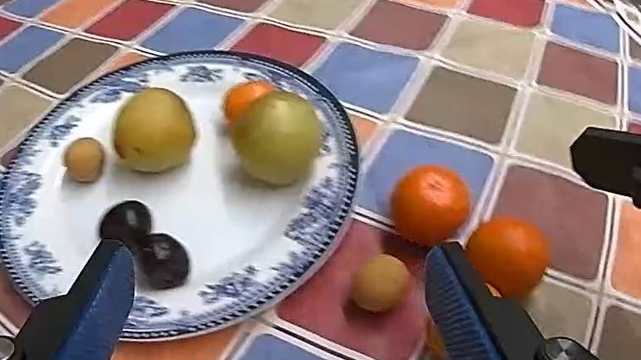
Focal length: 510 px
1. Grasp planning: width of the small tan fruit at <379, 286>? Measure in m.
0.03 metres
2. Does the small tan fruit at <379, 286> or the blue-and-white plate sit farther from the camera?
the blue-and-white plate
